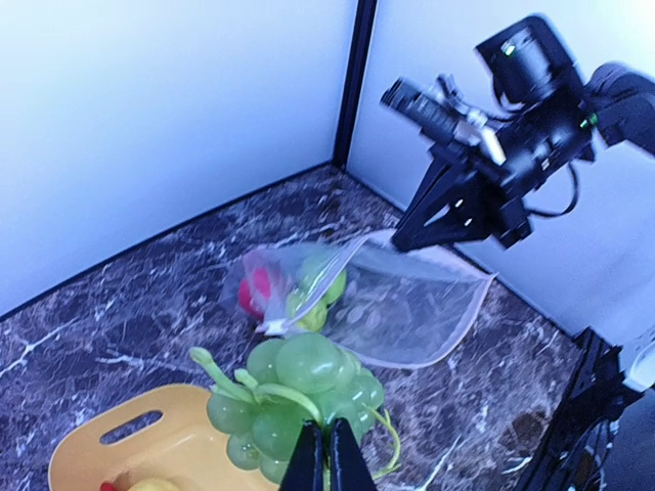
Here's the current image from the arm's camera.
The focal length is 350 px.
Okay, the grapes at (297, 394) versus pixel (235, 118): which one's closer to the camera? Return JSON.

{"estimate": "grapes at (297, 394)"}

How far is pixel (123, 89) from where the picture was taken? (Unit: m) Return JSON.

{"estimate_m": 0.437}

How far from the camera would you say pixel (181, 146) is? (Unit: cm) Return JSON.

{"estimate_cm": 57.4}

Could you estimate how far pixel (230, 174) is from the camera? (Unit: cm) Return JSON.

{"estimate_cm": 69.3}

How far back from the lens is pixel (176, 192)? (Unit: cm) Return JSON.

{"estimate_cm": 62.1}

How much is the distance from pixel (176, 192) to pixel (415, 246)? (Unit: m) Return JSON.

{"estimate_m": 0.497}

